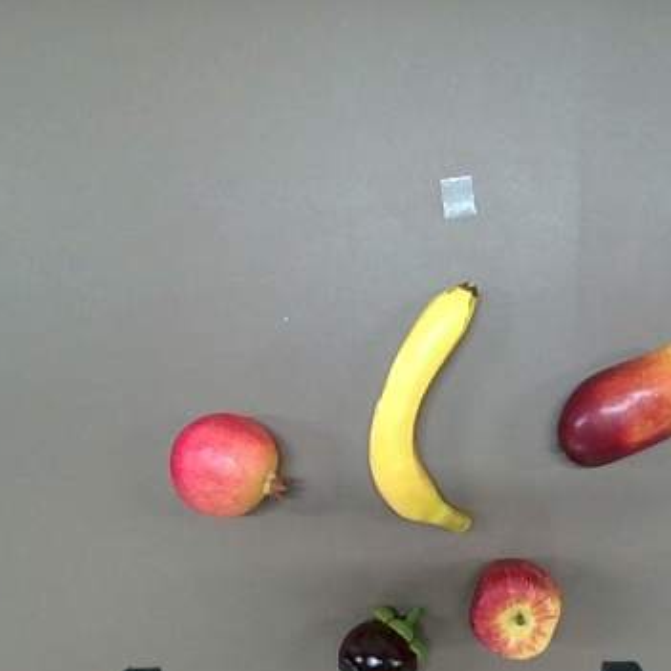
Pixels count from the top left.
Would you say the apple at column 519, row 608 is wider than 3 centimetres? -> yes
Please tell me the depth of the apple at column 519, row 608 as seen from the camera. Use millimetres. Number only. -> 535
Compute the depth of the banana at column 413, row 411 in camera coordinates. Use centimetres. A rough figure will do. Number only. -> 56
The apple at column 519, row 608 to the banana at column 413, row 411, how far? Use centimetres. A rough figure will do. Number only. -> 16
